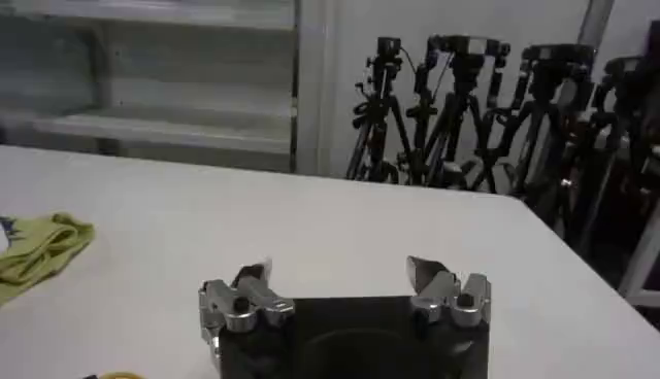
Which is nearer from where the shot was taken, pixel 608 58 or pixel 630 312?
pixel 630 312

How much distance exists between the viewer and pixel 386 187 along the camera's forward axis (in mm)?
596

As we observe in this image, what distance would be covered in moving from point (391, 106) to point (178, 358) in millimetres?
1039

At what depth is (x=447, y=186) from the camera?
122.0cm

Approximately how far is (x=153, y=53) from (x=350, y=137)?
88.4cm

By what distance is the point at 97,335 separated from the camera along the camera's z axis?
0.263 meters

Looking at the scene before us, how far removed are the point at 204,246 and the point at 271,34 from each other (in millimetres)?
1147

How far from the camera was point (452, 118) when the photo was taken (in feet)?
3.696

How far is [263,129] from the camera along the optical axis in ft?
3.952

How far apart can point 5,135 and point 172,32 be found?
26.07 inches

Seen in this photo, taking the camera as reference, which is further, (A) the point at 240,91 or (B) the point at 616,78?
(A) the point at 240,91

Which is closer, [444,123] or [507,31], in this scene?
[444,123]

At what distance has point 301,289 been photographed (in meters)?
0.333

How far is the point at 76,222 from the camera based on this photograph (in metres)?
0.378

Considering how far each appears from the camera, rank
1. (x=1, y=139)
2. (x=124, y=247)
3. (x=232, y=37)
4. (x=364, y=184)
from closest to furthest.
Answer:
(x=124, y=247)
(x=364, y=184)
(x=1, y=139)
(x=232, y=37)

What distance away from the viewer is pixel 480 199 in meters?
0.583

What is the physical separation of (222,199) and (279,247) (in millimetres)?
162

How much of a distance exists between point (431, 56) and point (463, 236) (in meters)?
0.786

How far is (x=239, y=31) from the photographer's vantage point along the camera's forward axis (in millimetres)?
1317

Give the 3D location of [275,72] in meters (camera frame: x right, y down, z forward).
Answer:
(-0.231, -0.491, 1.356)

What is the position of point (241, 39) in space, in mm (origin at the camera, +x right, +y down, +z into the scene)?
(-360, -611, 1326)

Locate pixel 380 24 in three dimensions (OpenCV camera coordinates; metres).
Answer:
(0.193, -0.720, 1.423)

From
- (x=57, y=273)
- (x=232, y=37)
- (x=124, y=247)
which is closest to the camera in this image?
(x=57, y=273)
